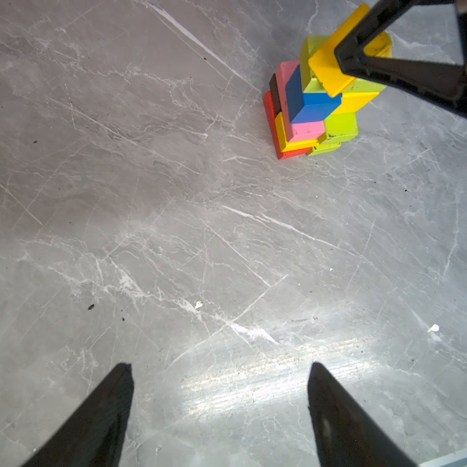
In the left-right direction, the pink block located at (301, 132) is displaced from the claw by seven centimetres to the right.
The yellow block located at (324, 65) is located eighteen centimetres from the end effector's fingertips.
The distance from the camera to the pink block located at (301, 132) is twenty-two centimetres.
